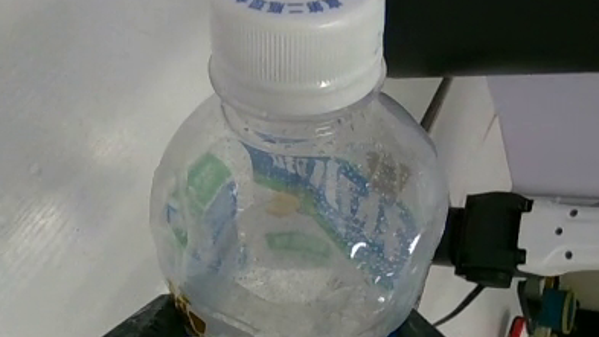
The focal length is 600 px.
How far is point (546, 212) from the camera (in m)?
0.52
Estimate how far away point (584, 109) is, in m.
0.78
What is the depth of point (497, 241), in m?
0.55
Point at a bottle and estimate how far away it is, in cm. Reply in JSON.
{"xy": [299, 186], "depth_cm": 10.5}
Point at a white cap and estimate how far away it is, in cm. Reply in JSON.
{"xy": [296, 3], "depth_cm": 8.8}
